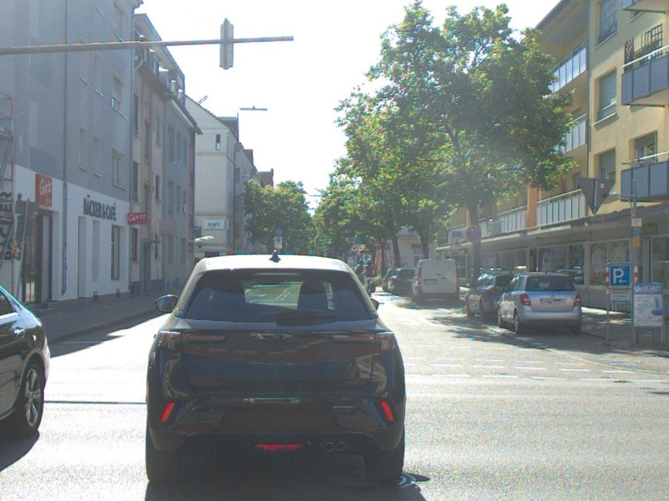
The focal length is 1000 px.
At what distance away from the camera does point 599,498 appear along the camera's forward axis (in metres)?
6.56

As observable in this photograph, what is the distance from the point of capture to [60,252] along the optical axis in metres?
30.4

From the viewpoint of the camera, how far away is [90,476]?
274 inches

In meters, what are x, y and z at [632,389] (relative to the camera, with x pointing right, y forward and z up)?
(3.72, 12.48, -1.65)

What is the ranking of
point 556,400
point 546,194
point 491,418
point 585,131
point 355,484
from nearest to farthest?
1. point 355,484
2. point 491,418
3. point 556,400
4. point 585,131
5. point 546,194

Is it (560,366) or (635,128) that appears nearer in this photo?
(560,366)

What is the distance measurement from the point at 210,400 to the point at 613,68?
108 feet

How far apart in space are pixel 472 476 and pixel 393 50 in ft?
94.9

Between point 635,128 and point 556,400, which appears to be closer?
point 556,400

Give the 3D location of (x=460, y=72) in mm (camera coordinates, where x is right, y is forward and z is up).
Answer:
(4041, 32143, 5457)

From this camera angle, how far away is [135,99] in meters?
45.0

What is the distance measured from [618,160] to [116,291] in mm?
19456

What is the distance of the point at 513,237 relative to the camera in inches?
2021

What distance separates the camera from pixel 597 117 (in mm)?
38527

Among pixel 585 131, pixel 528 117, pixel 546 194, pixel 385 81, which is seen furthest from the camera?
pixel 546 194

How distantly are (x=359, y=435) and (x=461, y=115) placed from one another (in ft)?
89.4

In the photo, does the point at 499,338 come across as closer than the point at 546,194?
Yes

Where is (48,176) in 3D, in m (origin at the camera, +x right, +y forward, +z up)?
(-8.31, 28.86, 2.04)

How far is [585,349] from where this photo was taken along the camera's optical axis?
19933 millimetres

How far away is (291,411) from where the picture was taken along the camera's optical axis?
20.8ft

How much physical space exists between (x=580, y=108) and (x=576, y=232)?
6.45 m

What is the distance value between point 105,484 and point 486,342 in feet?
52.0

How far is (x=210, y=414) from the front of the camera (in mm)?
6330
